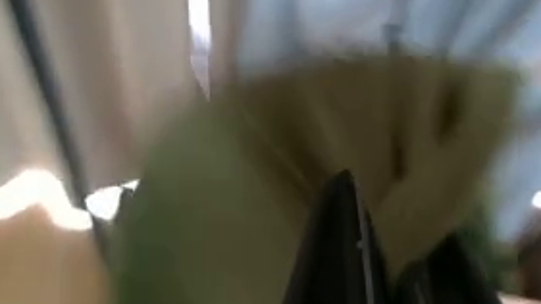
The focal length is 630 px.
### I want to know how far point (72, 243) is from the camera.
a: 5.1 m
b: 1.2 m
c: 2.5 m
d: 0.6 m
b: 1.2 m

### Looking at this photo, what's the depth of point (72, 226)?
a: 0.7 m
b: 0.4 m
c: 2.2 m
d: 1.3 m
d: 1.3 m

### What's the distance from my viewpoint to point (29, 297)?
a: 0.4 m
b: 0.7 m
c: 1.2 m
c: 1.2 m

### distance from camera to point (41, 281)?
a: 2.4 m
b: 1.2 m
b: 1.2 m

### From the camera's point of view, is point (25, 256) more than 0.7 m away?
a: Yes
b: No
a: Yes

### How far away does point (49, 218) sit from the point where this was shot?
a: 0.6 m
b: 0.3 m
c: 1.3 m
d: 0.1 m
c: 1.3 m

